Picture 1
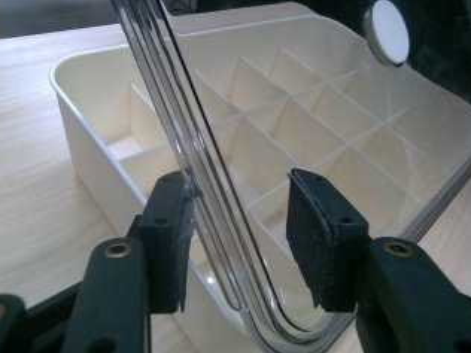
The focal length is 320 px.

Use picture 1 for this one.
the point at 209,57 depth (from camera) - 27.1 cm
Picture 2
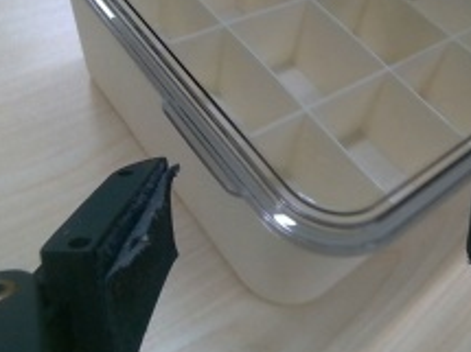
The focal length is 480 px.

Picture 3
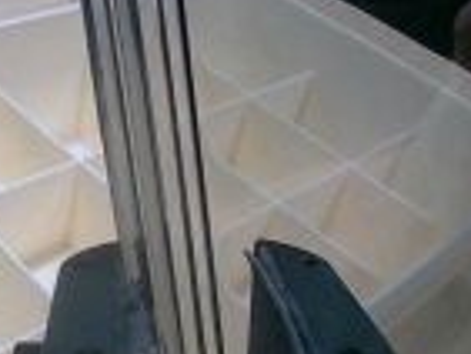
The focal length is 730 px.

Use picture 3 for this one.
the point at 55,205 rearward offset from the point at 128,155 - 21.8 cm
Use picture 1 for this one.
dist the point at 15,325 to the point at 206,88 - 23.0 cm
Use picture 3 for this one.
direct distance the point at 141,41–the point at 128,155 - 1.3 cm
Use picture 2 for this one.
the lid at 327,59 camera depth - 26.7 cm
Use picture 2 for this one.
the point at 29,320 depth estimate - 6.3 cm
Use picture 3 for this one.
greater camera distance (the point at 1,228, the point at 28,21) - The point at 28,21
